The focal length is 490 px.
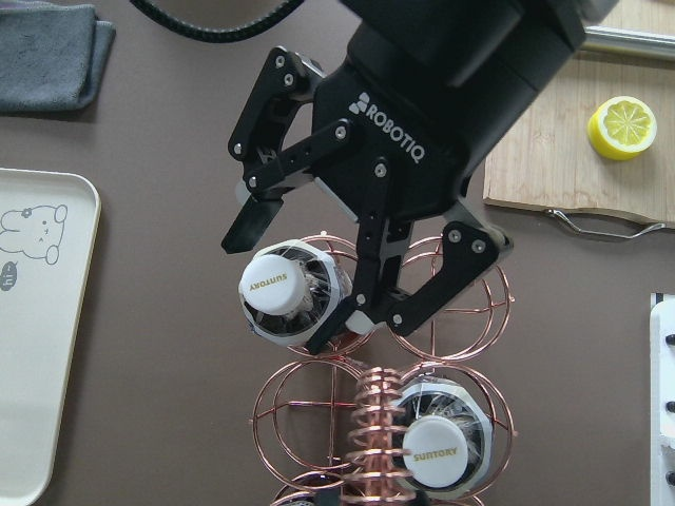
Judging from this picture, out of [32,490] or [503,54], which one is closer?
[503,54]

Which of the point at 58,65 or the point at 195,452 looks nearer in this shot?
the point at 195,452

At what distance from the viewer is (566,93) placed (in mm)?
508

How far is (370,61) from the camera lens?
18.6 cm

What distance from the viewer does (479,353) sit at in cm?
44.3

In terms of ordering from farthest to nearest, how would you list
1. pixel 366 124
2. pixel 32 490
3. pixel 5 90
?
pixel 5 90 → pixel 32 490 → pixel 366 124

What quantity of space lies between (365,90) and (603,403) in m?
0.402

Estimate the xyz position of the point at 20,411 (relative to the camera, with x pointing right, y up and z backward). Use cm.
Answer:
(-28.5, -14.0, -43.9)

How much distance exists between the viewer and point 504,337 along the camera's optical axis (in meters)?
0.462

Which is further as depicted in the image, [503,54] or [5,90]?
[5,90]

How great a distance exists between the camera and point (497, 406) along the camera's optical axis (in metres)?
0.449

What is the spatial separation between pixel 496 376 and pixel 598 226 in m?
0.183

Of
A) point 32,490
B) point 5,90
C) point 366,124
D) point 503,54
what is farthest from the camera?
point 5,90

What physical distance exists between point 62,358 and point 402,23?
437 millimetres

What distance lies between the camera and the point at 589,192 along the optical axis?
482 mm

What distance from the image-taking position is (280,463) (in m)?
0.435

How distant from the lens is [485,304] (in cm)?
46.9

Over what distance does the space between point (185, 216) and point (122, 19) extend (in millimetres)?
236

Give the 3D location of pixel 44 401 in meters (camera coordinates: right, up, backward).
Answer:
(-0.264, -0.131, -0.441)

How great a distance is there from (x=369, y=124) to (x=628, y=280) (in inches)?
15.62

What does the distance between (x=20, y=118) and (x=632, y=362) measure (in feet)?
2.127

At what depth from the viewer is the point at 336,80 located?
197 millimetres

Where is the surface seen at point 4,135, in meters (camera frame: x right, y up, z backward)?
(-0.339, 0.123, -0.496)
